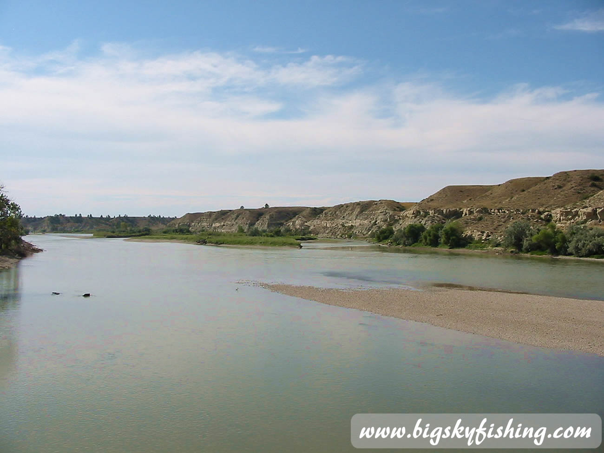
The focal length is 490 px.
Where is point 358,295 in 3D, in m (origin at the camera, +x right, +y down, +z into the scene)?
(2.46, 2.97, 21.31)

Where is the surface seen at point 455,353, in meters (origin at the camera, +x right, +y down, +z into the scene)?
(3.66, 3.04, 11.76)

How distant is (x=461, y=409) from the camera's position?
8.47m

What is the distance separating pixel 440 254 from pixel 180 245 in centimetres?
4063

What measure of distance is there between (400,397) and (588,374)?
430 cm

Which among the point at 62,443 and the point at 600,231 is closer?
the point at 62,443

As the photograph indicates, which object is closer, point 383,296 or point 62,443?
point 62,443

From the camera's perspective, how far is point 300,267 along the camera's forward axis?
36844mm

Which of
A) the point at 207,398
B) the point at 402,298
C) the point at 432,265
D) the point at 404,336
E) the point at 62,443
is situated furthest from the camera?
the point at 432,265

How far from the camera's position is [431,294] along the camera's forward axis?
2147 centimetres

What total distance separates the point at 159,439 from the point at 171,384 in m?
2.32

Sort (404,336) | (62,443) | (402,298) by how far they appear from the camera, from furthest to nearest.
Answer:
(402,298) → (404,336) → (62,443)

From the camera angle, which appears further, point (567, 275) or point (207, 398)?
point (567, 275)

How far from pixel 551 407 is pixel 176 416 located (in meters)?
6.39

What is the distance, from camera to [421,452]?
7.12 m

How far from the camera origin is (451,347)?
12.4 metres

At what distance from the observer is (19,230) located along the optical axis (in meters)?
43.2

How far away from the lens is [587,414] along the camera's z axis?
8219 mm

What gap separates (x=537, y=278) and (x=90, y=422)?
26918 mm

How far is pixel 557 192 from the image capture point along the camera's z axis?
71562 mm

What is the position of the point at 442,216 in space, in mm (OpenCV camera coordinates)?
(22566, -1647, 79375)

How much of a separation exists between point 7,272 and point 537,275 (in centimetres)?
3317

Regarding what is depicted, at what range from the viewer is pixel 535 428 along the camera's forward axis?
7.80 metres
